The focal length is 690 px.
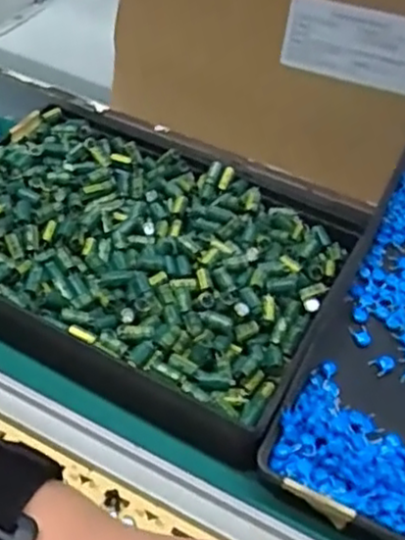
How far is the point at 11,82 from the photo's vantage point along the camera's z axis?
47.6 cm

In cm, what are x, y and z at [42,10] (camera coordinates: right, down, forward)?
(-21.1, -34.3, 89.5)

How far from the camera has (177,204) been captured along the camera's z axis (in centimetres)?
42.0

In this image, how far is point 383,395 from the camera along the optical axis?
1.136 feet

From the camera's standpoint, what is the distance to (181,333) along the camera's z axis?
350 millimetres

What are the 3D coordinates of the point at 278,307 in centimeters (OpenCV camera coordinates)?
(3.9, 2.0, 37.2)

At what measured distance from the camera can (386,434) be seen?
333mm

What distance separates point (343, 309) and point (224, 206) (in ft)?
0.305

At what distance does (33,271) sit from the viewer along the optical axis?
360 mm

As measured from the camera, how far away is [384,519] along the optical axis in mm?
297

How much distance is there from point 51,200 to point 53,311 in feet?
0.263

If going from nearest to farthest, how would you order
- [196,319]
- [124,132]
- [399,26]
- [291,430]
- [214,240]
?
[291,430] < [196,319] < [214,240] < [124,132] < [399,26]

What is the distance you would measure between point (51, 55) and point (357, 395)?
719 millimetres

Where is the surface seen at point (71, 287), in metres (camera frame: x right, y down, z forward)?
(-0.070, 0.009, 0.361)

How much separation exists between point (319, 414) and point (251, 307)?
0.234 feet

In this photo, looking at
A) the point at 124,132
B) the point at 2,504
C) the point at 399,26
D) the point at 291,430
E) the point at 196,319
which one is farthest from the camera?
the point at 399,26

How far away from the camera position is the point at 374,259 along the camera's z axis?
38.9 cm

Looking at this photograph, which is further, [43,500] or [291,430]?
[291,430]

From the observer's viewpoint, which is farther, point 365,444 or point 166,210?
point 166,210

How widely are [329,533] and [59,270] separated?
184 mm

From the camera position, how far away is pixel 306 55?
1.781 ft

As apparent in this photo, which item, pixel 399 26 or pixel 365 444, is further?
pixel 399 26

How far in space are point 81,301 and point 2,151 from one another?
4.93 inches
